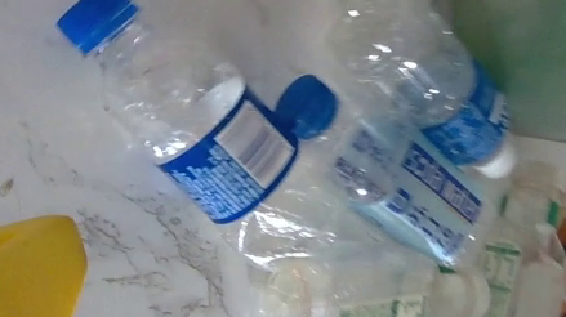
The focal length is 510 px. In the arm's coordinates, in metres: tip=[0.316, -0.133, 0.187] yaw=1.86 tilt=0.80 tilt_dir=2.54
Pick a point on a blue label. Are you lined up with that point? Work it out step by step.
Blue label: pixel (241, 160)
Where the gripper would land, going straight down: (97, 134)
Gap right in the picture: about 0.046 m
Gap up in the picture: about -0.008 m
Picture right, in the arm's axes = (cos(yaw), sin(yaw)) = (cos(1.86), sin(1.86)) = (-0.285, 0.958)
Picture up, in the arm's axes = (-sin(yaw), cos(yaw)) = (-0.958, -0.285)
Move = gap right * picture right + gap up * picture up = 0.046 * (-0.285, 0.958) + (-0.008) * (-0.958, -0.285) = (-0.005, 0.046) m
Goal = tip + move = (0.316, -0.133) + (-0.005, 0.046) = (0.311, -0.087) m
Distance to move = sqrt((-0.005)^2 + 0.046^2) = 0.046 m
Lined up (within 0.02 m)? 0.046 >= 0.02, so no
